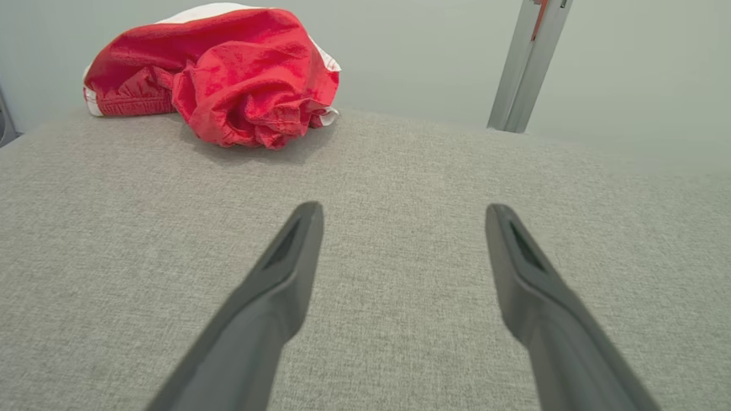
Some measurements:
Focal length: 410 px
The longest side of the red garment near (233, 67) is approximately 215 millimeters.
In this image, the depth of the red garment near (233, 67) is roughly 338 millimeters.
